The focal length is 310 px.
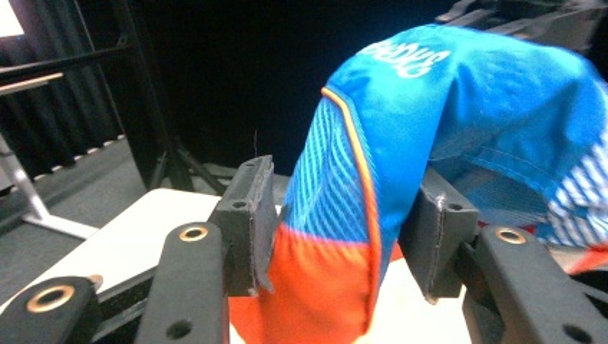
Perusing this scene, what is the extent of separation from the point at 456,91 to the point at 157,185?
1.589m

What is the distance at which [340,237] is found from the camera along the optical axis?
0.097m

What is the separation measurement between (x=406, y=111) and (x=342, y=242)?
45 millimetres

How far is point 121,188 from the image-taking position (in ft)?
5.908

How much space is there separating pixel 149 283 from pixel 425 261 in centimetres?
6.7

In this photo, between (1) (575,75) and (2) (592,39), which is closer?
(1) (575,75)

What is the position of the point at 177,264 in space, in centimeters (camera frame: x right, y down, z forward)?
(-2.5, 1.8, 6.1)

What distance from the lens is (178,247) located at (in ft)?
0.217

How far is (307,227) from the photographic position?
102 mm

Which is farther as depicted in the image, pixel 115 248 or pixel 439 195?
pixel 115 248

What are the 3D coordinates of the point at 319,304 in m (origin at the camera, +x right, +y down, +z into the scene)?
(0.005, 0.043, 0.100)

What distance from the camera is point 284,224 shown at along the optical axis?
9.2 centimetres

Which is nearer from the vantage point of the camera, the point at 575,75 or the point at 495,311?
the point at 495,311

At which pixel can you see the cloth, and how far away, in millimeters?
[323, 285], 98 millimeters

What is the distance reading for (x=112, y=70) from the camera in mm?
1281

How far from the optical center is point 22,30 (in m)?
1.727

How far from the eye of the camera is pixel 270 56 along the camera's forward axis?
1349mm

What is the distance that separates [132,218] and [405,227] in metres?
0.595
